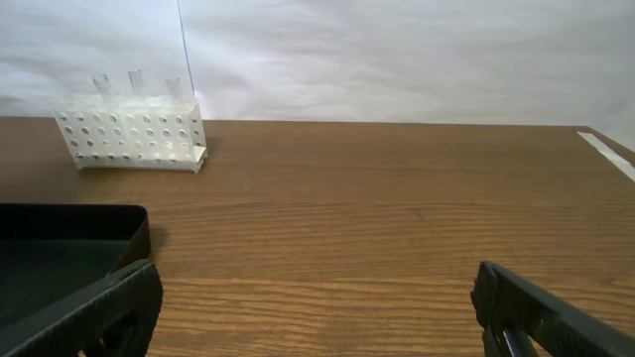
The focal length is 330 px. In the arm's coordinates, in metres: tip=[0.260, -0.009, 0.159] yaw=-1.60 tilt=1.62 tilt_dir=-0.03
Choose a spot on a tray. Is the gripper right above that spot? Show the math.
Tray: pixel (59, 247)
Going straight down, the gripper lands: below the image
Gap right in the image: about -0.272 m
Gap up in the image: about 0.158 m
Image right, in the arm's axes = (cos(yaw), sin(yaw)) = (cos(-1.60), sin(-1.60)) = (-0.029, -1.000)
Image up, in the arm's axes = (-sin(yaw), cos(yaw)) = (1.000, -0.029)
Move = gap right * image right + gap up * image up = -0.272 * (-0.029, -1.000) + 0.158 * (1.000, -0.029) = (0.166, 0.267) m
New position = tip + move = (0.260, -0.009) + (0.166, 0.267) = (0.426, 0.258) m
Distance to move = sqrt(0.166^2 + 0.267^2) = 0.314 m
Lined up (within 0.02 m)? 0.314 >= 0.02, so no
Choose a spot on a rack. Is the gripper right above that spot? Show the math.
Rack: pixel (131, 138)
Going straight down, the gripper lands: below the image
Gap right in the image: about -0.273 m
Gap up in the image: about 0.320 m
Image right, in the arm's axes = (cos(yaw), sin(yaw)) = (cos(-1.60), sin(-1.60)) = (-0.029, -1.000)
Image up, in the arm's axes = (-sin(yaw), cos(yaw)) = (1.000, -0.029)
Move = gap right * image right + gap up * image up = -0.273 * (-0.029, -1.000) + 0.320 * (1.000, -0.029) = (0.328, 0.264) m
New position = tip + move = (0.260, -0.009) + (0.328, 0.264) = (0.588, 0.255) m
Distance to move = sqrt(0.328^2 + 0.264^2) = 0.421 m
Lined up (within 0.02 m)? 0.421 >= 0.02, so no
